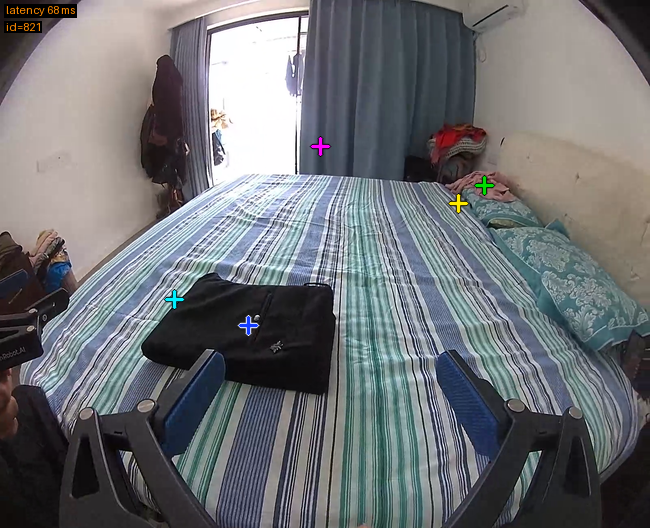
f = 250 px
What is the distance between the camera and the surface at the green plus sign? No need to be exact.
~46 inches.

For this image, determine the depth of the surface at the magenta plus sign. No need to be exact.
~86 inches.

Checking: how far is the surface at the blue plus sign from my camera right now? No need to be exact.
~15 inches.

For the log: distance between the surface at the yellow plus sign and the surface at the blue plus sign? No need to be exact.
~50 inches.

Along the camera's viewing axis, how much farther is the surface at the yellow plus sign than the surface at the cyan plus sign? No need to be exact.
~27 inches.

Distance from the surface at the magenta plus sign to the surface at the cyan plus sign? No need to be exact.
~86 inches.

